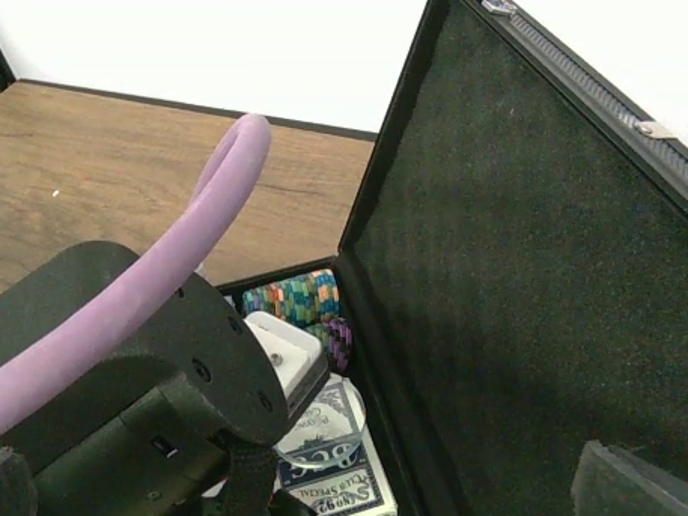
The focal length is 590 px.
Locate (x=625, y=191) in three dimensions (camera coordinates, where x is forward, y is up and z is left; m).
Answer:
(0.223, 0.024, -0.102)

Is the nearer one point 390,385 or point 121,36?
point 390,385

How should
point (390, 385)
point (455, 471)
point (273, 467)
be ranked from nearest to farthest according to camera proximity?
1. point (273, 467)
2. point (455, 471)
3. point (390, 385)

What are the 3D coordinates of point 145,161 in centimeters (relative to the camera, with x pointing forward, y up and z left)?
(60.0, 10.1, 20.8)

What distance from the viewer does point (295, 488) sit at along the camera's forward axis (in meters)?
0.334

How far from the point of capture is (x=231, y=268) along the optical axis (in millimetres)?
490

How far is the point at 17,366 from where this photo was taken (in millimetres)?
80

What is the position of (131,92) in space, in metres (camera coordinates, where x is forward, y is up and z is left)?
(0.721, 0.208, 0.267)

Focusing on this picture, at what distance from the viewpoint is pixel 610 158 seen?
229 mm

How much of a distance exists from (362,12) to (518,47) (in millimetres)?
299

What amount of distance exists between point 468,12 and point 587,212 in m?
0.131

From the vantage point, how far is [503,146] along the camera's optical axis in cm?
28.8

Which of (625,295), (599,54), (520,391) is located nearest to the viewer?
(625,295)

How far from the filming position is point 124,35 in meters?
0.656

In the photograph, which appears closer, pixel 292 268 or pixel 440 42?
pixel 440 42

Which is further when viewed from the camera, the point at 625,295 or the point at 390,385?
the point at 390,385

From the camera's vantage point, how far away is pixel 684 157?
0.218 metres

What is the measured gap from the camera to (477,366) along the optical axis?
0.308 meters

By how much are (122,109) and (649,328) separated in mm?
620

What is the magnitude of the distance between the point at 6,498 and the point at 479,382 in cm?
25.5

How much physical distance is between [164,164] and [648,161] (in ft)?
1.586

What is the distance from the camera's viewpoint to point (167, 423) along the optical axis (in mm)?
125

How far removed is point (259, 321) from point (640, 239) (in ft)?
0.498
